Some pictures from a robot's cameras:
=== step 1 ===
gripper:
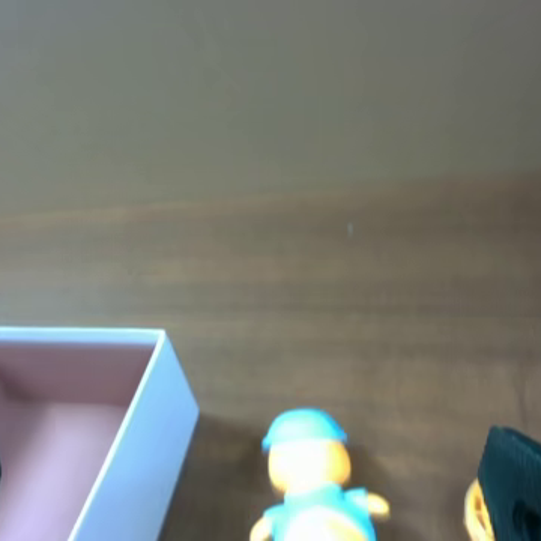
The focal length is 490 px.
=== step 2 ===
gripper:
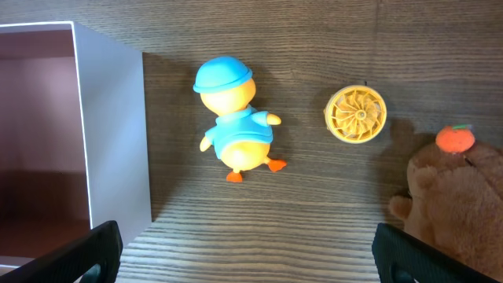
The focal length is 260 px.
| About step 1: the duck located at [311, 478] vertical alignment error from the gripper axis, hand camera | down: 6.4in |
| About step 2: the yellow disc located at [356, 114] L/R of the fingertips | right |
